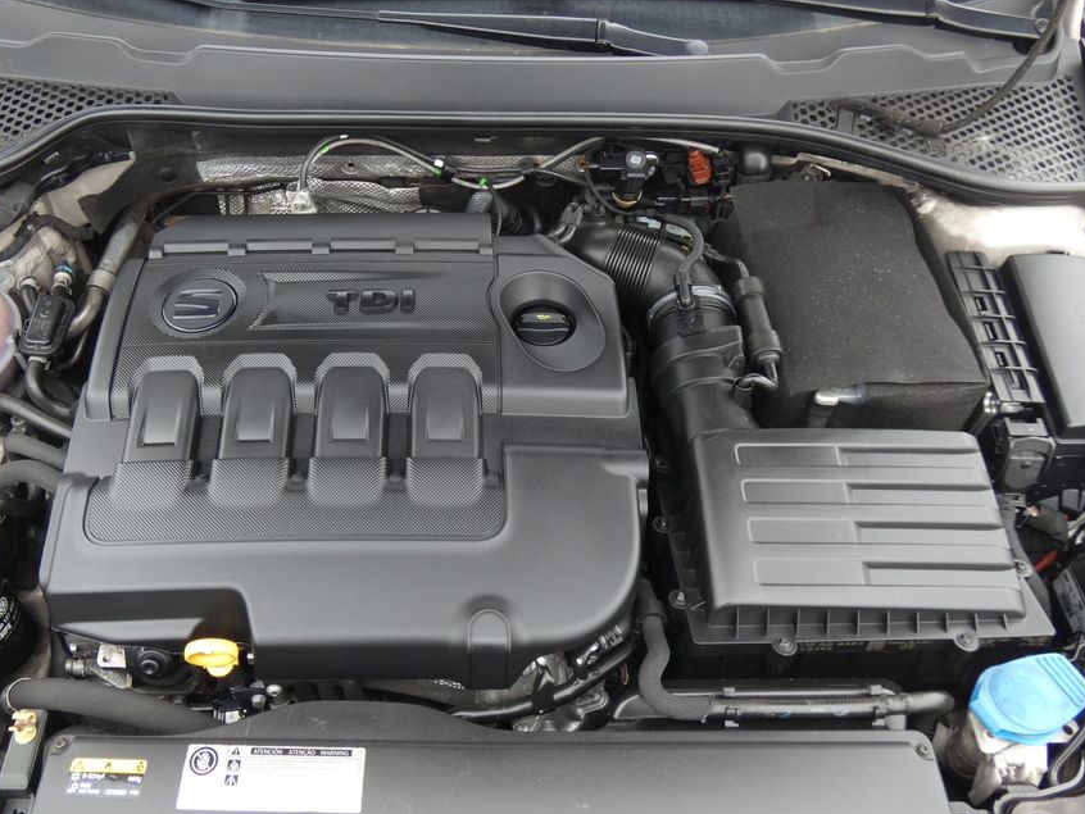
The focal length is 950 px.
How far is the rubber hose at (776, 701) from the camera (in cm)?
86.8
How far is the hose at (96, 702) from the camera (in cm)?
87.0
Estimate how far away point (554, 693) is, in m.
0.860
